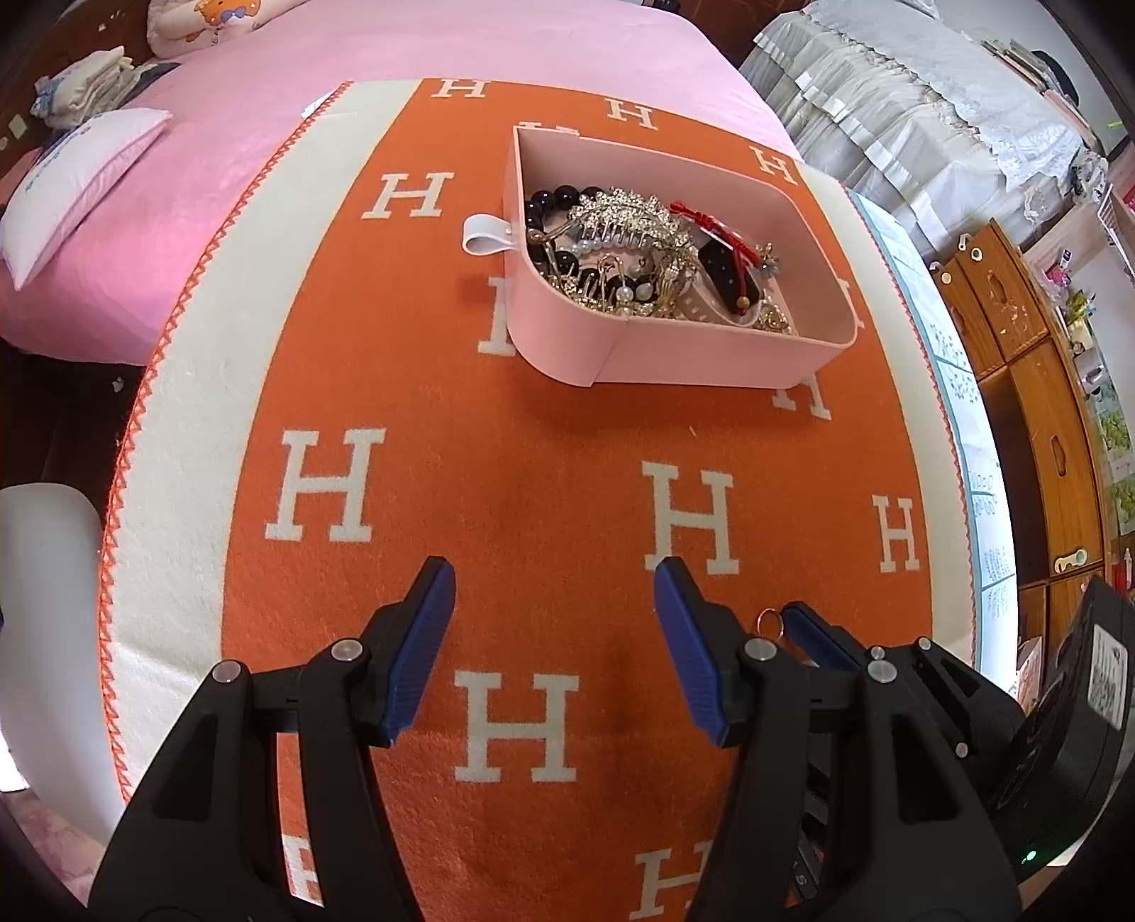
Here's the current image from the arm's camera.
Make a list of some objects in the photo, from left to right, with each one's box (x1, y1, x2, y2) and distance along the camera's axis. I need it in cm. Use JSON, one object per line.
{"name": "orange blanket", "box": [103, 80, 931, 922], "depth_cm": 16.6}
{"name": "pink storage box", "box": [467, 126, 858, 389], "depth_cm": 16.2}

